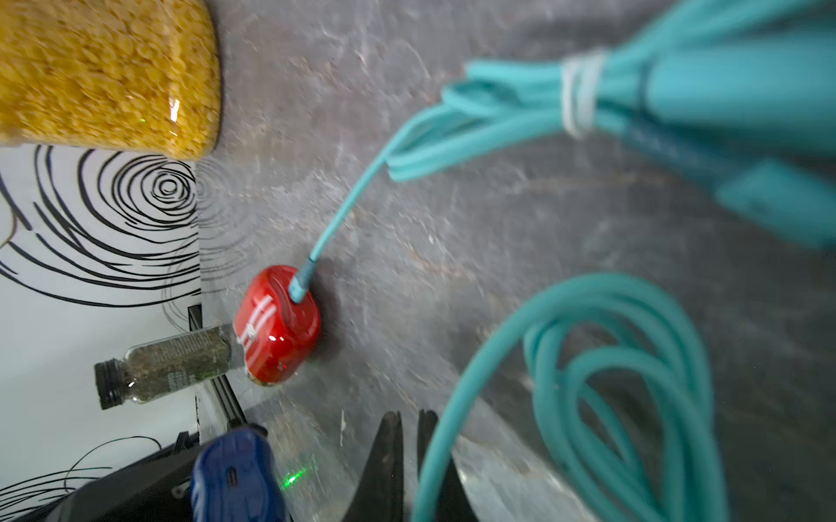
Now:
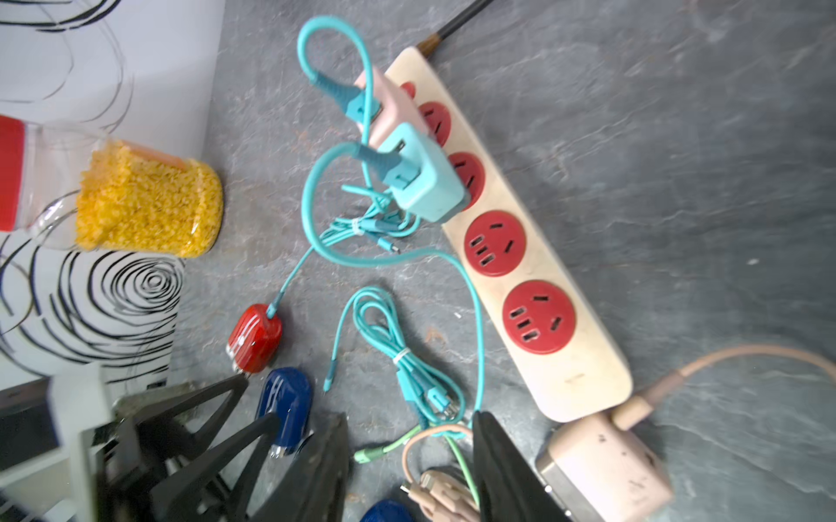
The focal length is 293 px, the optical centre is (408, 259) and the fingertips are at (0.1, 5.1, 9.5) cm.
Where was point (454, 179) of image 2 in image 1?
out of view
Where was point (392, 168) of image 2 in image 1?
out of view
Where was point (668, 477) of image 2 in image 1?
out of view
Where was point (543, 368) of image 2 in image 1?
out of view
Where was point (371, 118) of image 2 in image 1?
out of view
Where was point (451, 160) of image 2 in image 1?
out of view
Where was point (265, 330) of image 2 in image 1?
[287, 327]
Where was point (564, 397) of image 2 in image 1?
out of view
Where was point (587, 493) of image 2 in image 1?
out of view
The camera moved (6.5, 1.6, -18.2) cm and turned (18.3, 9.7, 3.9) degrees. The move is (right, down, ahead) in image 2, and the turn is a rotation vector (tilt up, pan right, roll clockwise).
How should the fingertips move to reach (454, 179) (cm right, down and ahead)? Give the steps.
In image 1: out of view, so can't triangulate
Depth ≈ 15.7 cm
Right of the camera ≈ 2.4 cm
Down from the camera ≈ -4.0 cm
From the fingertips = (right, down, depth) − fingertips = (2.4, -4.0, 15.7) − (0.1, 5.1, 9.5) = (2.3, -9.1, 6.2) cm
Would closing now pinch that exact spot? no
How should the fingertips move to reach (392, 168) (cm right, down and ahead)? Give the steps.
In image 1: out of view, so can't triangulate
Depth ≈ 13.1 cm
Right of the camera ≈ -0.7 cm
Down from the camera ≈ -3.8 cm
From the fingertips = (right, down, depth) − fingertips = (-0.7, -3.8, 13.1) − (0.1, 5.1, 9.5) = (-0.8, -8.9, 3.6) cm
Would closing now pinch that exact spot? no
